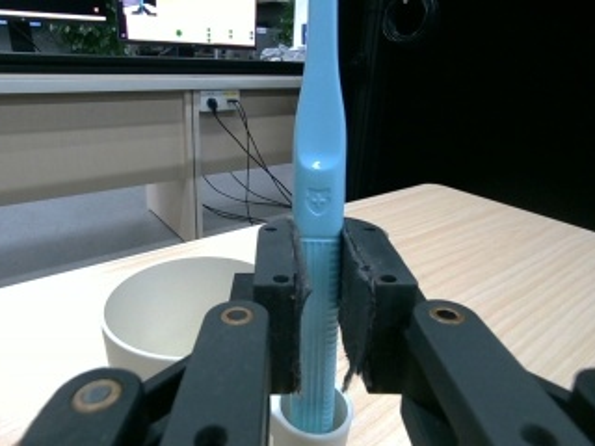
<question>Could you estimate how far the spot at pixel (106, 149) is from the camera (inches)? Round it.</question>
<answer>52</answer>
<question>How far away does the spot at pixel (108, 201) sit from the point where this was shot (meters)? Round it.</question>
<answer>2.03</answer>
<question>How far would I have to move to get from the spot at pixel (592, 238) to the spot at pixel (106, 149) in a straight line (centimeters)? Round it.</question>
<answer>131</answer>
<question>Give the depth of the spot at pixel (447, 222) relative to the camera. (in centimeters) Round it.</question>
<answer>51</answer>
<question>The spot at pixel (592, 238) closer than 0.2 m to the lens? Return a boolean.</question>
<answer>False</answer>
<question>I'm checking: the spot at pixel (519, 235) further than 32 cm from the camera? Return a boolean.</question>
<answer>True</answer>
